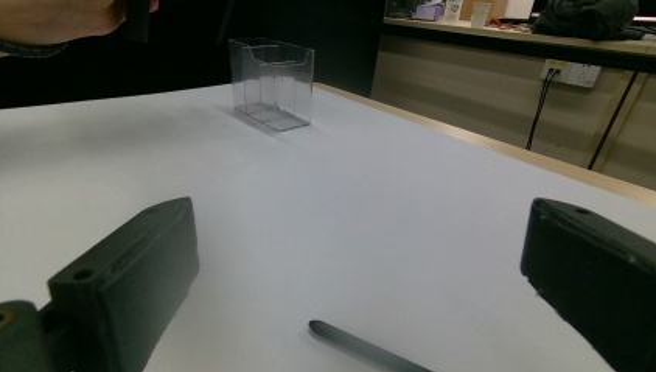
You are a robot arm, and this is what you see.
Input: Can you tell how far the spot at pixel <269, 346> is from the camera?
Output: 179 millimeters
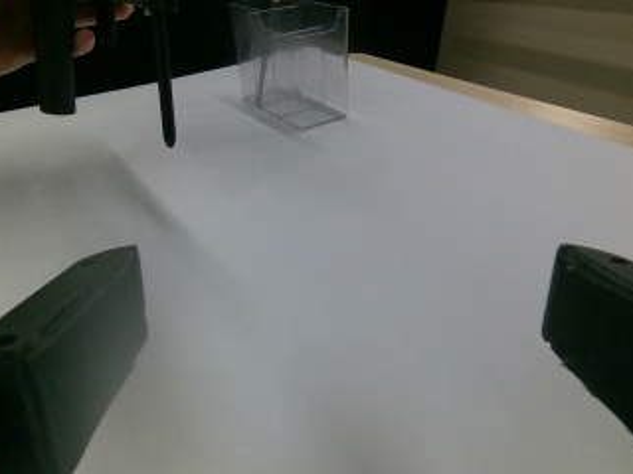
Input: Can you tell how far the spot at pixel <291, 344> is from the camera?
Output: 204 millimeters
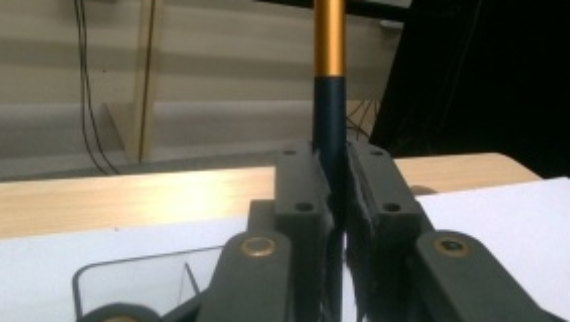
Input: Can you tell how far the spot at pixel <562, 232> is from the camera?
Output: 483 millimeters
